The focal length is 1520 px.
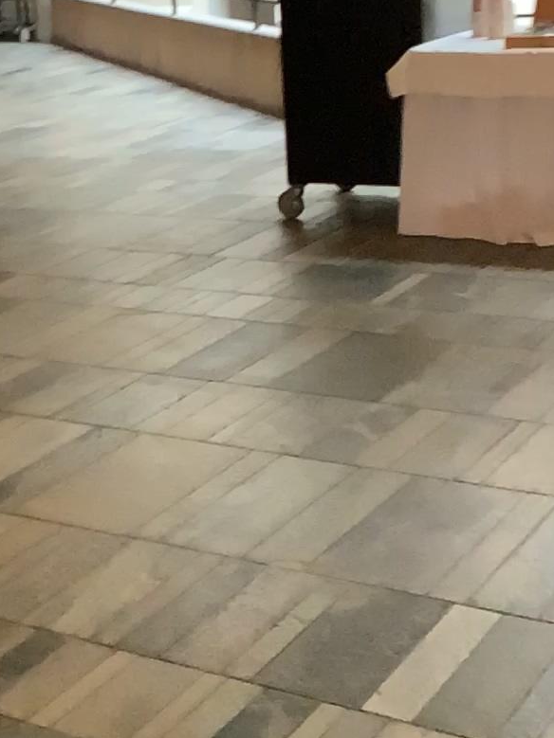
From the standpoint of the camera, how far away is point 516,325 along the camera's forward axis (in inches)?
195

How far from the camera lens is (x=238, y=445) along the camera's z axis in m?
4.04

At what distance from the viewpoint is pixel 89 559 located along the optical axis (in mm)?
3416

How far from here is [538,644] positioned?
9.73 feet

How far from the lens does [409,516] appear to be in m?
3.56
